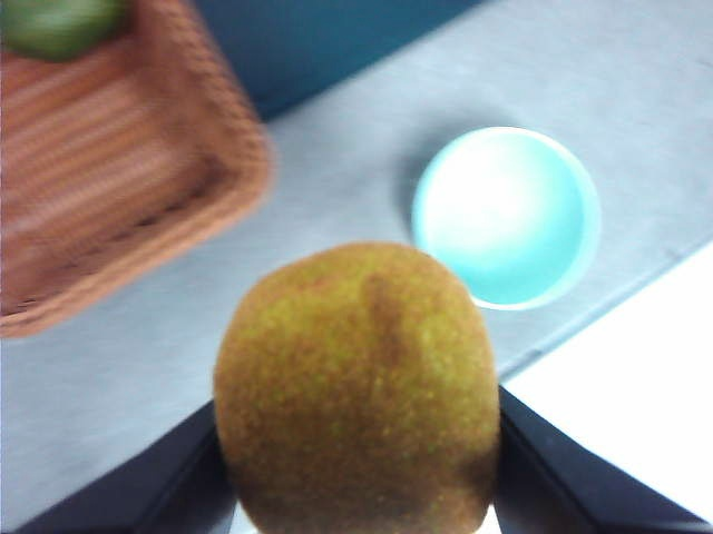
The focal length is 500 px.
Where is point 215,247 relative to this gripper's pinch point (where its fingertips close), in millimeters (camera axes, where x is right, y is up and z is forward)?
(-108, 44, 241)

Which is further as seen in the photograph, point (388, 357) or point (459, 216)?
point (459, 216)

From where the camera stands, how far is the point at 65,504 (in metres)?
0.073

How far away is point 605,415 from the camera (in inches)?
15.58

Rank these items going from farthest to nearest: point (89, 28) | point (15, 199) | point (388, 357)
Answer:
point (15, 199) → point (89, 28) → point (388, 357)

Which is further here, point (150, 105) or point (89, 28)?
point (150, 105)

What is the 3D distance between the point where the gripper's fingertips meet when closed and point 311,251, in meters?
0.257

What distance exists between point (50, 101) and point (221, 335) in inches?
7.72

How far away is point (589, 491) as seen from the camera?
0.243 ft

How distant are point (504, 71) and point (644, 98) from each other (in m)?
0.119

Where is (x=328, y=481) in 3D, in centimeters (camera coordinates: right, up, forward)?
(-0.6, -3.3, 7.9)

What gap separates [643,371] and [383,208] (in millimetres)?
242

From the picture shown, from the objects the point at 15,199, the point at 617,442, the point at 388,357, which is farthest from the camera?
the point at 617,442

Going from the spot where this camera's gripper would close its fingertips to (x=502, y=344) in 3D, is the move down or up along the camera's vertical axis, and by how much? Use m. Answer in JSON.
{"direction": "down", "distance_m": 0.030}

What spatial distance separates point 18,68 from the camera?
34.2cm

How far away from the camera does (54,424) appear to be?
1.141ft

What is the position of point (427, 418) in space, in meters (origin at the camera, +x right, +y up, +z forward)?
(0.010, -0.024, 0.079)

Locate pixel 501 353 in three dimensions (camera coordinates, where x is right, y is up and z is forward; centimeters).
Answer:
(10.5, -6.6, 39.0)

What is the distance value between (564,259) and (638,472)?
190mm

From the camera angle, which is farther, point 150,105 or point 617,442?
point 617,442

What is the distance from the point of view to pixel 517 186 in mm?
390

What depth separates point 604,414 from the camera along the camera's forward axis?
0.396 metres

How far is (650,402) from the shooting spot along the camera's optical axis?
400 millimetres

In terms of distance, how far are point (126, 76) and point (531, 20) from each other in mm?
306

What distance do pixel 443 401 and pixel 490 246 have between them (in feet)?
1.065

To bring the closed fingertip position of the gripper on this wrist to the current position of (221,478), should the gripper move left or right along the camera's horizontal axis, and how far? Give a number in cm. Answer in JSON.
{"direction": "left", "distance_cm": 2.8}

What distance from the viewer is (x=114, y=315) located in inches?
13.95
